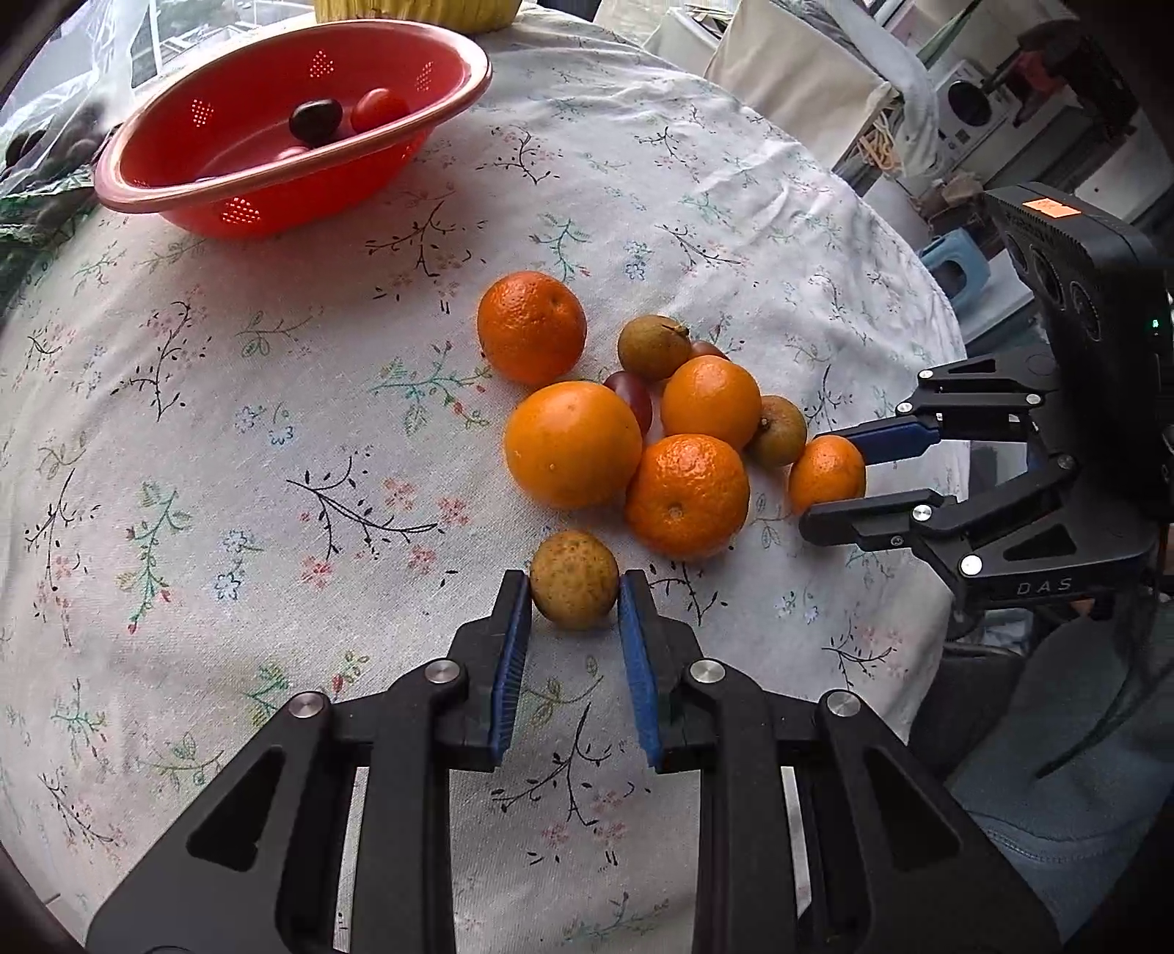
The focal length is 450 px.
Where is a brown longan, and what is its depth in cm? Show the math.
Position in the image: (574, 579)
Edges: (570, 529), (579, 631)
Apparent size = sqrt((579 - 570)^2 + (631 - 529)^2) = 102 px
Real size: about 2.8 cm
Depth = focal length * real size / apparent size = 450 * 2.8 / 102 = 12.4 cm
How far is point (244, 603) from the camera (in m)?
0.11
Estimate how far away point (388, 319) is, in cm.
15.3
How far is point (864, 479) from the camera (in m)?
0.15
